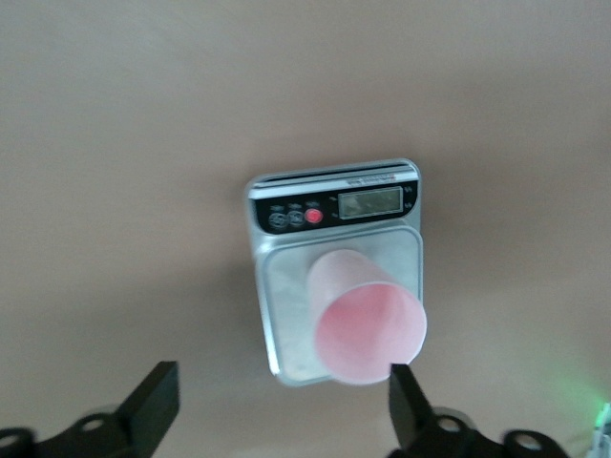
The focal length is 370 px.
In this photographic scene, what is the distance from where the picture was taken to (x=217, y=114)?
277 millimetres

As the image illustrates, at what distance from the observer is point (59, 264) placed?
0.293 m

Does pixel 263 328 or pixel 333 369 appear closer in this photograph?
pixel 333 369

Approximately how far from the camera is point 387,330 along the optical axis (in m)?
0.260

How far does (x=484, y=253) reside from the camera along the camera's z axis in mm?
369

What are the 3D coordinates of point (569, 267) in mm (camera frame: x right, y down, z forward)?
(283, 37, 397)

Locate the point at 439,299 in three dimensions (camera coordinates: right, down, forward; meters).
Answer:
(0.134, 0.068, 0.378)

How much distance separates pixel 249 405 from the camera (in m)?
0.382

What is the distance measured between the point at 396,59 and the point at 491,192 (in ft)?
0.501

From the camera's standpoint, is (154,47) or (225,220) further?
(225,220)

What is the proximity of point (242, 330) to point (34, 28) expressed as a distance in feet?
0.902

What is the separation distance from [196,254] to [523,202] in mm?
310

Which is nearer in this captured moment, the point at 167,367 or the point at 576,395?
the point at 167,367

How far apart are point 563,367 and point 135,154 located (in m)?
0.531

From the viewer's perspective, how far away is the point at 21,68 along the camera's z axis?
0.243m

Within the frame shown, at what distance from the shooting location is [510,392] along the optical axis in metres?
0.452

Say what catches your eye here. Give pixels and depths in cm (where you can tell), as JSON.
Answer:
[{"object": "small kitchen scale", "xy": [286, 323], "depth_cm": 32.6}, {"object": "pink cup", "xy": [368, 321]}]

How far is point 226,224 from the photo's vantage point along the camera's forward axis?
0.308 m
